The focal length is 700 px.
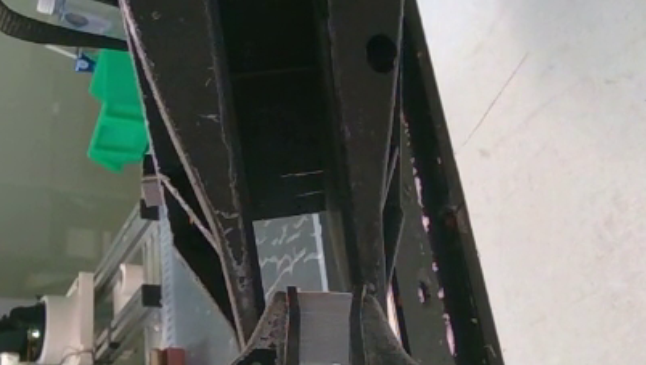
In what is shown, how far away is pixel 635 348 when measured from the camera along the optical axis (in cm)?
30.2

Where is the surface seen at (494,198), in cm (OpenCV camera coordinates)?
(9.8, 1.0, 39.4)

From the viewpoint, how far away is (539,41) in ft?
1.26

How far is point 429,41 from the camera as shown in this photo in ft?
1.54

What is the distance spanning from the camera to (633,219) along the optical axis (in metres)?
0.31

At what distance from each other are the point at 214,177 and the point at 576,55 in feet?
0.85

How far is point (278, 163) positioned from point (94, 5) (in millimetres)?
131

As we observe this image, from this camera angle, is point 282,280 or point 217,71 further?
point 282,280

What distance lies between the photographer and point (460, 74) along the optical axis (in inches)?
17.22

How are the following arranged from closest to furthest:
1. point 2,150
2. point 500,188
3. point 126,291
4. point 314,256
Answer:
point 500,188
point 314,256
point 126,291
point 2,150

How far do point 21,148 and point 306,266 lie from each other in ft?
4.77

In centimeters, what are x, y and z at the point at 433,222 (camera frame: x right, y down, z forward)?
(7.0, 2.6, 43.9)

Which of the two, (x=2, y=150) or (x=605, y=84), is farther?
(x=2, y=150)

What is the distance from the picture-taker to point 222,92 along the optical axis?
6.56 inches

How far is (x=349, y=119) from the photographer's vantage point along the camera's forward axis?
0.549ft

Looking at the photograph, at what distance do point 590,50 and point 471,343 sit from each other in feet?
0.57

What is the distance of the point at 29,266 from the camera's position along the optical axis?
210.7cm

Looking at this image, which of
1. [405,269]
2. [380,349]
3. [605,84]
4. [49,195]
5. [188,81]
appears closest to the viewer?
[380,349]

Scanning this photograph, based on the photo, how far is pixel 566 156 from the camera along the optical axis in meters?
0.35

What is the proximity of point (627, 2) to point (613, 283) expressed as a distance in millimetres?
136

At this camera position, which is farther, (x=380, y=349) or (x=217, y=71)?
(x=217, y=71)

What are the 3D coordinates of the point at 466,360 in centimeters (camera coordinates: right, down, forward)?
(8.3, 10.3, 39.4)

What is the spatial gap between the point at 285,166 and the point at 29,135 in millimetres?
1727
